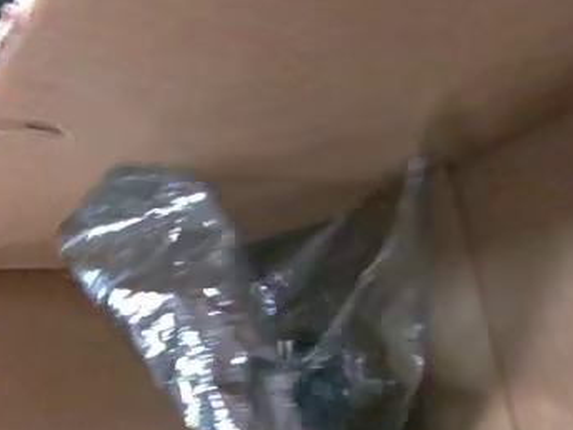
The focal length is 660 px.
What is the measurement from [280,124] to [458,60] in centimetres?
4.6

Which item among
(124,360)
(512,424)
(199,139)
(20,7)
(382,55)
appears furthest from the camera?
(124,360)

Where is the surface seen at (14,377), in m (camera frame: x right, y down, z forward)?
(-0.099, 0.059, 0.229)

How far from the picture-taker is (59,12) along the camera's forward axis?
11.2 cm

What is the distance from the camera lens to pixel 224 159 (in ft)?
0.611

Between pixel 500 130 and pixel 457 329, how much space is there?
0.070 meters

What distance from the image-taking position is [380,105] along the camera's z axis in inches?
6.80

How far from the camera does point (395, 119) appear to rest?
184 mm

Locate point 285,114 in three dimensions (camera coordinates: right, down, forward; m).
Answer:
(0.000, -0.024, 0.165)

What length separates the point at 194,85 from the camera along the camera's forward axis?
14.3 cm

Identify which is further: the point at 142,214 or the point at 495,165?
the point at 495,165

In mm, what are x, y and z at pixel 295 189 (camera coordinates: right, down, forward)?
(3, -8, 224)

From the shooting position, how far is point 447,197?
0.781ft

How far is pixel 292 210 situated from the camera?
9.78 inches

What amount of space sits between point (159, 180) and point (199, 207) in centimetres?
1.4

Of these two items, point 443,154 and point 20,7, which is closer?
point 20,7

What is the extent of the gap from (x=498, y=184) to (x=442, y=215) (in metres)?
0.025

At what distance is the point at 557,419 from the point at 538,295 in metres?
0.039

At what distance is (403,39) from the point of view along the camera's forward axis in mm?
142

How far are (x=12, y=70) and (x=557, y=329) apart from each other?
0.171 meters

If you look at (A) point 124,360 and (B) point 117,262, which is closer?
(B) point 117,262

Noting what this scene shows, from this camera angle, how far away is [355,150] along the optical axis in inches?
7.88

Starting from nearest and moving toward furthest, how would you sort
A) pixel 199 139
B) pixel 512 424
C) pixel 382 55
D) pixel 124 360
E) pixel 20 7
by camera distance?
1. pixel 20 7
2. pixel 382 55
3. pixel 199 139
4. pixel 512 424
5. pixel 124 360
